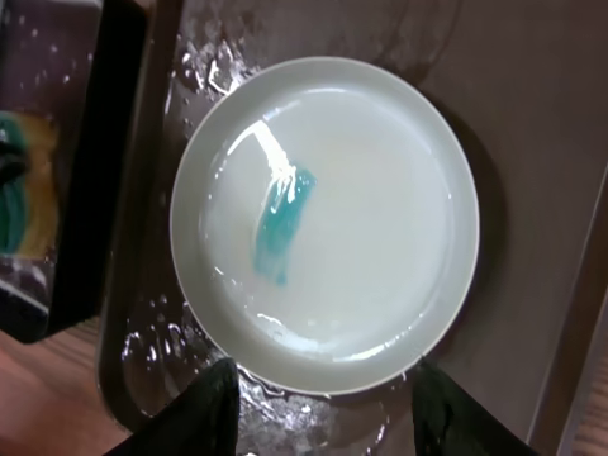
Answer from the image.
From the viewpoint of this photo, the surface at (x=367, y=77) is 22.2 cm away.
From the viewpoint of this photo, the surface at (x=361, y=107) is 23.1 cm away.
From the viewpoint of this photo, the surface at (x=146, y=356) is 30.8 cm away.
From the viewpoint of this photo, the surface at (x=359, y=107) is 23.1 cm away.
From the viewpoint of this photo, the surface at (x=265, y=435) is 26.5 cm away.
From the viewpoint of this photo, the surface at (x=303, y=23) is 25.0 cm away.
